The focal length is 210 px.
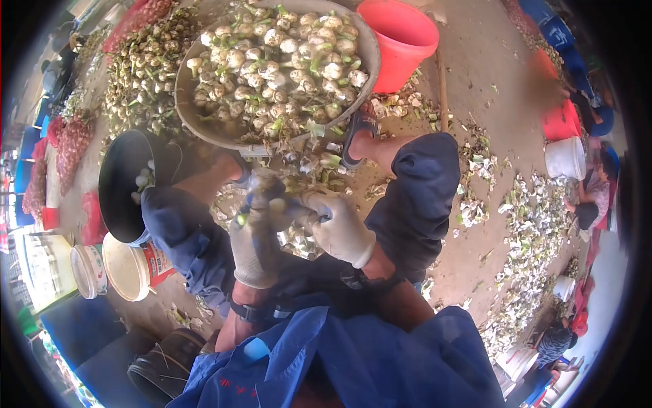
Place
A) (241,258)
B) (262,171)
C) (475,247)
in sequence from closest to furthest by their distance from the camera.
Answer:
(241,258), (262,171), (475,247)

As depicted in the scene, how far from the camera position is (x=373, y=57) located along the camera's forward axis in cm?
45.5

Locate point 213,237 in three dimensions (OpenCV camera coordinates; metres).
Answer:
(-0.210, 0.070, 0.392)

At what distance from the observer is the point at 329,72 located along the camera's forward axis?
0.458m

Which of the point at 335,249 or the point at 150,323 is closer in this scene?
the point at 335,249

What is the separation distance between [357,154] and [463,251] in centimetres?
72.3

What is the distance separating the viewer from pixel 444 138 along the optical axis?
1.122 feet

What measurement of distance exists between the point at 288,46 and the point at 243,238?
0.528m

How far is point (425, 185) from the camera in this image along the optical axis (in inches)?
13.56

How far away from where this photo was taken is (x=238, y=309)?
284 mm

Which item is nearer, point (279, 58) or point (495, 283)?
point (279, 58)

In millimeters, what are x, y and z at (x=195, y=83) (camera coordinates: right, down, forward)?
(-380, -380, 501)

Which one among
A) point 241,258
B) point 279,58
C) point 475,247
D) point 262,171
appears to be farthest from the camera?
point 475,247

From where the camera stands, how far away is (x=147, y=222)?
13.17 inches

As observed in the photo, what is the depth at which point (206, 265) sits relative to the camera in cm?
36.8

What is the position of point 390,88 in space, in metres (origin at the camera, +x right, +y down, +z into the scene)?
(0.325, -0.500, 0.764)

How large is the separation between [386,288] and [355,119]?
25.83 inches

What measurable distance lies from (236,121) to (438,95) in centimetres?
89.9

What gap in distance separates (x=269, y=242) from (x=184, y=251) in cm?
21.0

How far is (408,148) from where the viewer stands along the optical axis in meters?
0.400

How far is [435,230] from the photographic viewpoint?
346mm

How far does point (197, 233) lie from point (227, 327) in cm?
19.5

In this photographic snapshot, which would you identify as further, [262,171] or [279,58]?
[262,171]
